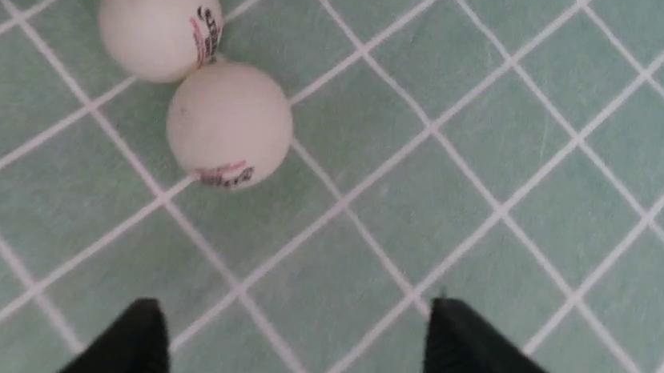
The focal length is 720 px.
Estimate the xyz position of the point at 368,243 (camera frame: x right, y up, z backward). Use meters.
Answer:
(0.012, -0.020, -0.251)

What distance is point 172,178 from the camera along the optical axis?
237mm

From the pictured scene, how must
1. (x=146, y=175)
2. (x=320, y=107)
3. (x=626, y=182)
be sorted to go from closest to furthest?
1. (x=146, y=175)
2. (x=320, y=107)
3. (x=626, y=182)

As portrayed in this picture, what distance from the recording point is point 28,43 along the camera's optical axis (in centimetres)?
23.8

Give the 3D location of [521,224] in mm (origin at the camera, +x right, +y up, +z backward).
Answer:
(69, -14, -272)

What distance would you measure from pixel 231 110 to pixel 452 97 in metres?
0.101

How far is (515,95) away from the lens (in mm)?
290

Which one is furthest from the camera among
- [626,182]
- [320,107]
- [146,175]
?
[626,182]

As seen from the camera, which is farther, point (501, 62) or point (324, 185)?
point (501, 62)

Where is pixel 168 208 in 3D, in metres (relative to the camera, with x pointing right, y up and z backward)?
(-0.053, -0.007, -0.234)

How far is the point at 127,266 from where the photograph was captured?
8.82 inches

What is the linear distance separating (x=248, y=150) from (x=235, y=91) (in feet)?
0.062

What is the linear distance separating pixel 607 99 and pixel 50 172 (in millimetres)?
218

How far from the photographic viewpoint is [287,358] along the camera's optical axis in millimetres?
230

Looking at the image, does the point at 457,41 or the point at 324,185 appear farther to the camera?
the point at 457,41

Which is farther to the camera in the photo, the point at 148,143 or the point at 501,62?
the point at 501,62

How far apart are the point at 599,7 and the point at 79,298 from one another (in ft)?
0.796

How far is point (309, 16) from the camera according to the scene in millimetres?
273

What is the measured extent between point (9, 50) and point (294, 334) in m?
0.134

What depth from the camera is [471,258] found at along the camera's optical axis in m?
0.261

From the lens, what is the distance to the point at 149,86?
245mm

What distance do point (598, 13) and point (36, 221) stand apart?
24.2cm

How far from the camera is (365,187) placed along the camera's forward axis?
0.258 meters
